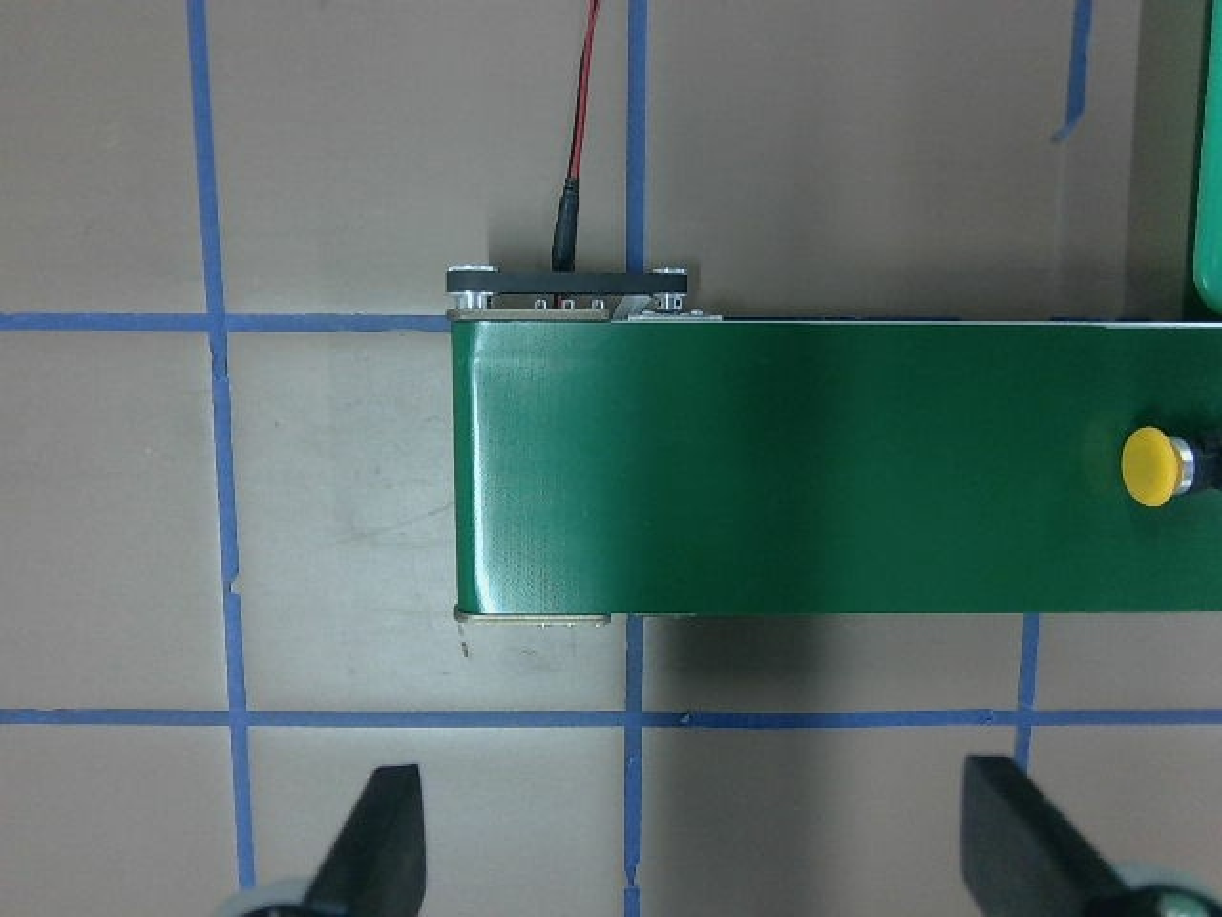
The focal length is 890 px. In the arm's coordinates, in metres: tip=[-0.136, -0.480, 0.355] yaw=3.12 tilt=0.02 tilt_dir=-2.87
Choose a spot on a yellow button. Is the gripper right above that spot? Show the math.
Yellow button: pixel (1152, 467)
Spot straight below the gripper: (635, 513)
Gap right in the picture ≈ 0.255 m
Gap up in the picture ≈ 0.021 m
Picture right, in the arm's axes = (cos(yaw), sin(yaw)) = (cos(3.12), sin(3.12)) = (-1.000, 0.022)
Picture up, in the arm's axes = (-sin(yaw), cos(yaw)) = (-0.022, -1.000)
Move = gap right × picture right + gap up × picture up = 0.255 × (-1.000, 0.022) + 0.021 × (-0.022, -1.000) = (-0.255, -0.015) m
Goal = tip + move = (-0.136, -0.480) + (-0.255, -0.015) = (-0.391, -0.495) m
Distance to move = √((-0.255)² + (-0.015)²) = 0.255 m
Lined up (within 0.02 m)? 0.255 ≥ 0.02, so no
